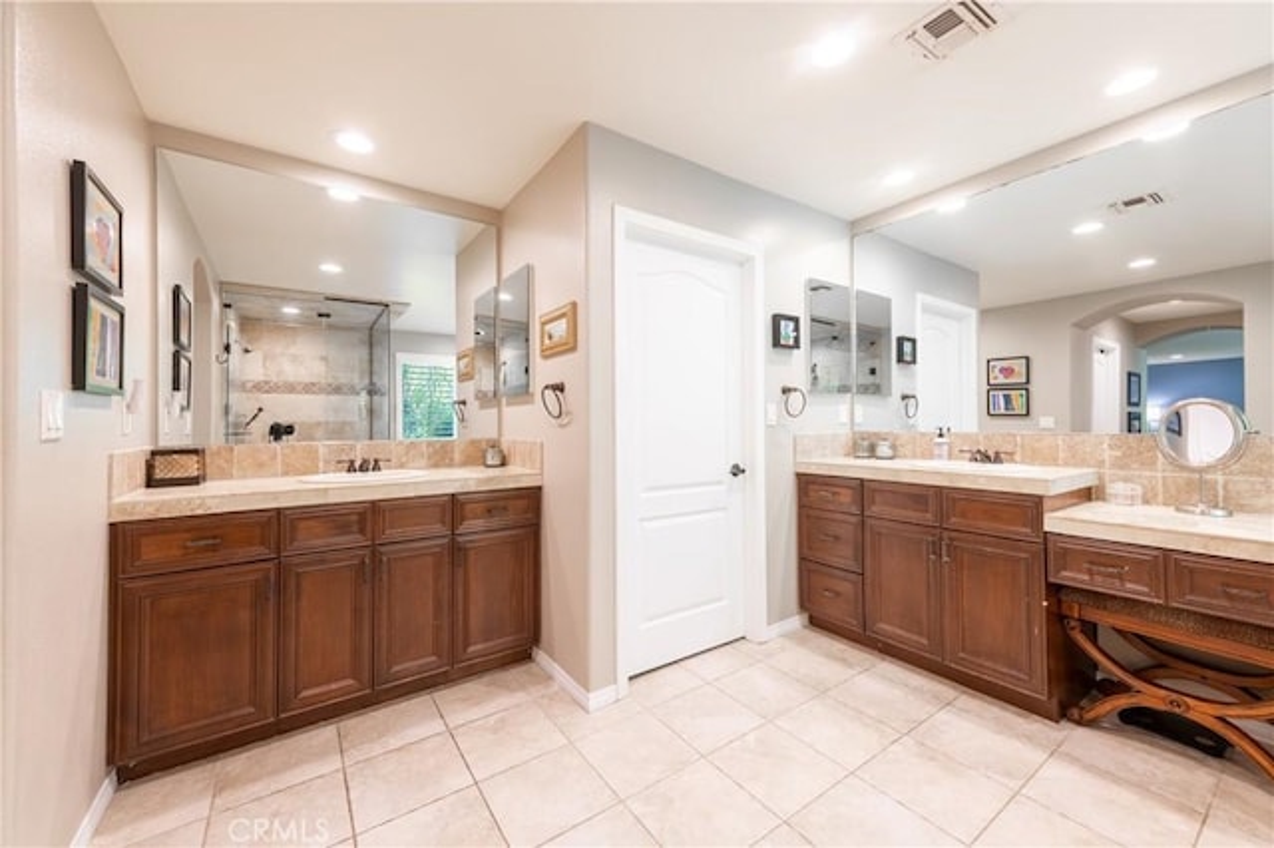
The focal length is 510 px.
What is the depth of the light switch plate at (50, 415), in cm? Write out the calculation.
Edges: (52, 389), (52, 442)
Actual size ≈ 13.9 cm
Apparent size = 442 - 389 = 53 px
Depth = focal length * actual size / apparent size = 510 * 13.9 / 53 = 133.8 cm
